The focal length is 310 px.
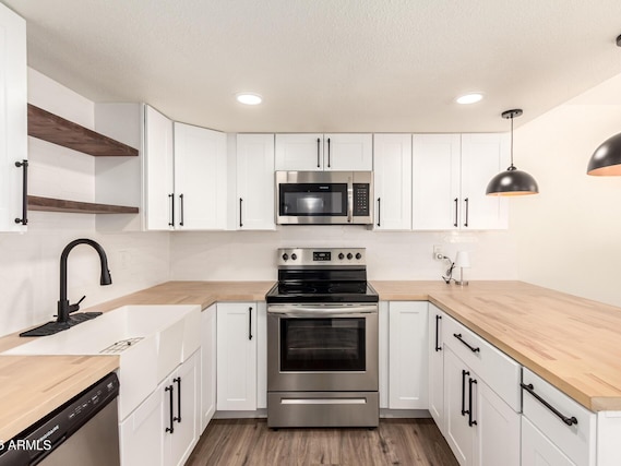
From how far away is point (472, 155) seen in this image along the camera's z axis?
2510 millimetres

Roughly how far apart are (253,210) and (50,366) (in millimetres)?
1678

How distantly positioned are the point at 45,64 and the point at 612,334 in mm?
2939

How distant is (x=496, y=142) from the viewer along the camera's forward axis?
2500 mm

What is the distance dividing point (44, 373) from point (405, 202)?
7.77 feet

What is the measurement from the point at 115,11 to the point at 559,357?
6.78 ft

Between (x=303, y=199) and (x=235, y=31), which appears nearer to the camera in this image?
(x=235, y=31)

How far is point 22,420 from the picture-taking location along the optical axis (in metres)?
0.81

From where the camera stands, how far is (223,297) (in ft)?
7.42

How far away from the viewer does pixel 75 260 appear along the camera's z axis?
73.0 inches

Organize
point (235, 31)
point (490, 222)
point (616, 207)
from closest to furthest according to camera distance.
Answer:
point (235, 31) → point (616, 207) → point (490, 222)

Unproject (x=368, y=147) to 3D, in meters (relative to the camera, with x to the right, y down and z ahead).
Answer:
(0.49, -0.71, 2.54)

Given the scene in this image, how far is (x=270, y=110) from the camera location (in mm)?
2106

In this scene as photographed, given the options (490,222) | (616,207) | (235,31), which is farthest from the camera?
(490,222)

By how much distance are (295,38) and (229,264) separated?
2.06m

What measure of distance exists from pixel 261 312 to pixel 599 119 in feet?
9.10

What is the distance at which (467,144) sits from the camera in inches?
99.0

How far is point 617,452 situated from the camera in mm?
821

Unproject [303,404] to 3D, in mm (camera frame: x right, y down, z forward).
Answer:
(-42, 1222, 2187)

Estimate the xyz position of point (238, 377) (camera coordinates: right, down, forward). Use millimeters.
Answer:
(-523, 1057, 2271)

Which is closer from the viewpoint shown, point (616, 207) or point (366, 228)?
point (616, 207)

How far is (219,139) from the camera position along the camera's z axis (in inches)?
101

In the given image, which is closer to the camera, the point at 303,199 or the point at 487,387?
the point at 487,387
